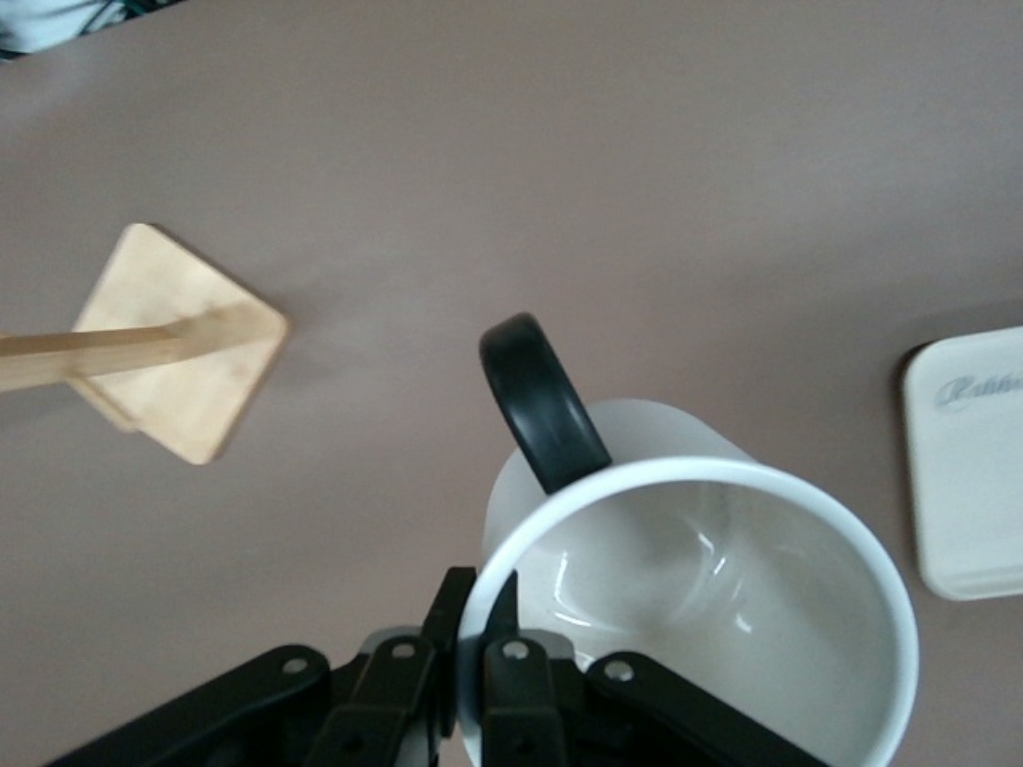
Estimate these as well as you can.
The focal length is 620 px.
**After the handle and the cup trade places, the cup ends up on which side of where it started in the image, left or right?**
left

**To crop the cup out of this picture while leaving the handle in, which edge, right or left, should the crop come from?**
right

**Does `assert z(the handle) <= z(the cup)` pass, with z the distance along the camera's optical axis?**
yes

